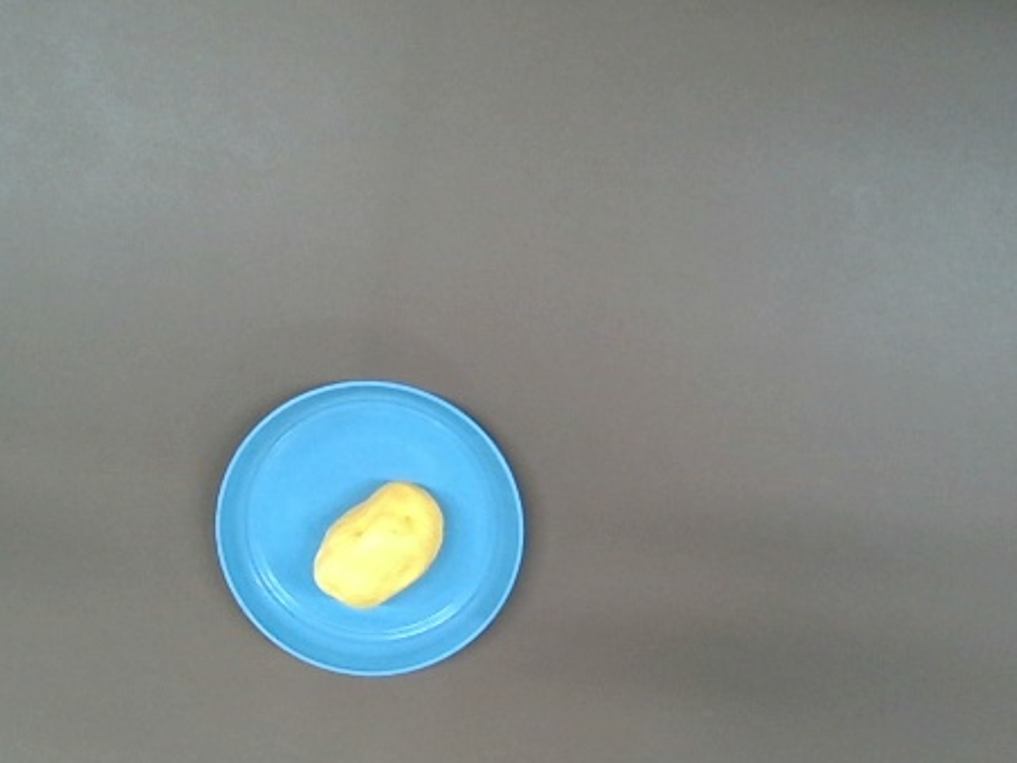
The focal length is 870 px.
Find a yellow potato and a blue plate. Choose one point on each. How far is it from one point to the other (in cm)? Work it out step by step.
Yellow potato: at (385, 541), depth ≈ 54.1 cm
Blue plate: at (335, 440), depth ≈ 56.7 cm
Offset across the image ≈ 7.3 cm
Depth offset = 56.7 − 54.1 = 2.6 cm
Straight-line distance = √(offset across the image² + depth offset²) = √(7.3² + 2.6²) = 7.7 cm
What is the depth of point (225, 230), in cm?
54.1
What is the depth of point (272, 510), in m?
0.575
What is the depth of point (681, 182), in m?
0.539
